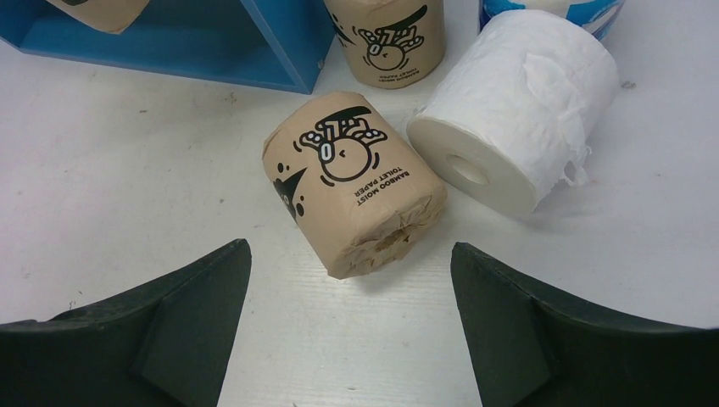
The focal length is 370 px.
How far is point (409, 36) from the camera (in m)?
0.31
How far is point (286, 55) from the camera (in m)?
0.34
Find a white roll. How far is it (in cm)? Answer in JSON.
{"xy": [500, 127], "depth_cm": 22.2}
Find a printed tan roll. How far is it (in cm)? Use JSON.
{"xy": [363, 194], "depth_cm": 23.9}
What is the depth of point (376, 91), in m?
0.38
